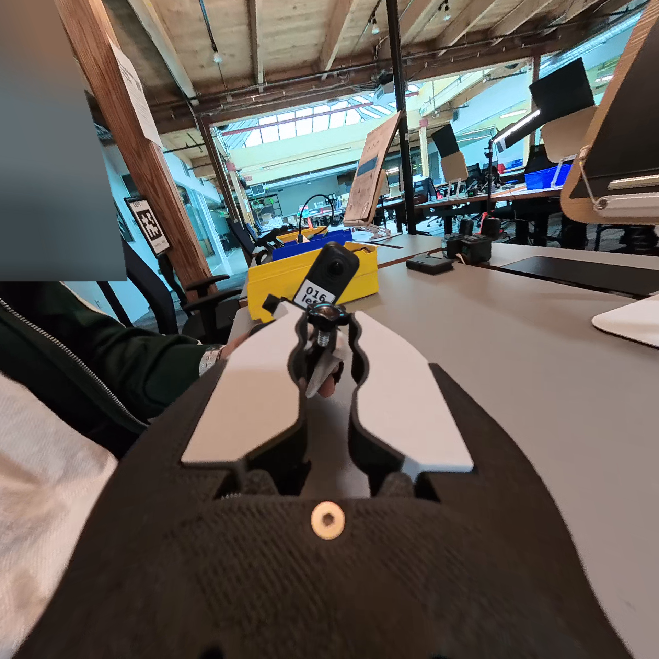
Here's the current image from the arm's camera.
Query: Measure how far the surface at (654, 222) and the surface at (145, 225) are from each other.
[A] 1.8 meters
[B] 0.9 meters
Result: [A] 1.8 meters
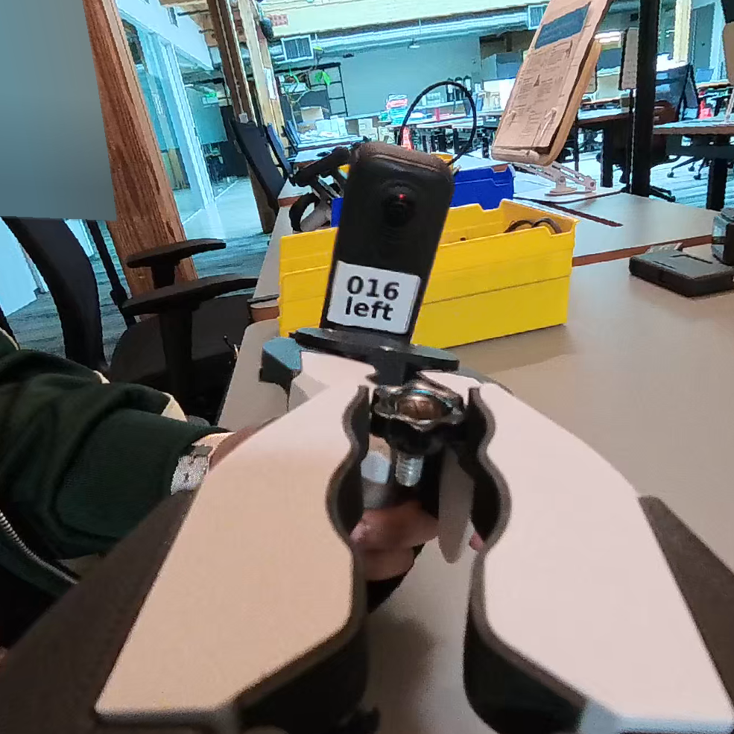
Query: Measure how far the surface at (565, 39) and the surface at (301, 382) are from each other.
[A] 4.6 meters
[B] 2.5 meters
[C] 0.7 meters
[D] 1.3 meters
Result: [D] 1.3 meters
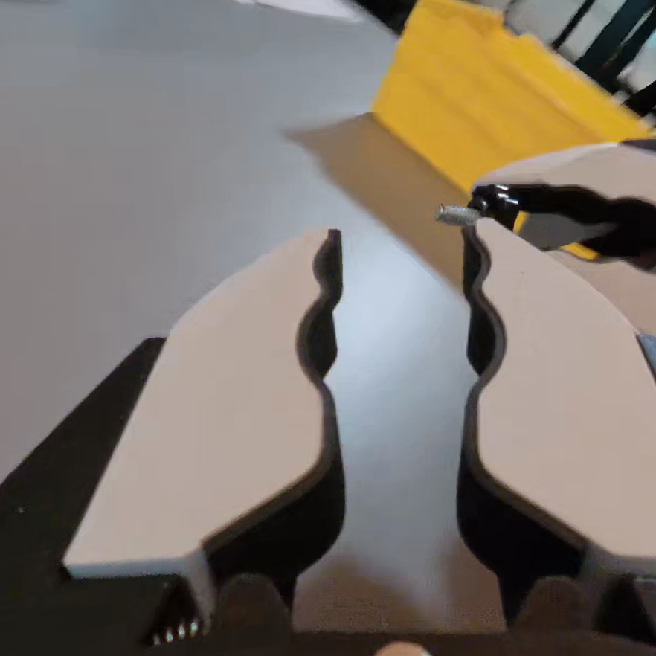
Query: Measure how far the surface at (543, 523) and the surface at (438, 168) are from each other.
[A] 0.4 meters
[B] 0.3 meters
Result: [A] 0.4 meters
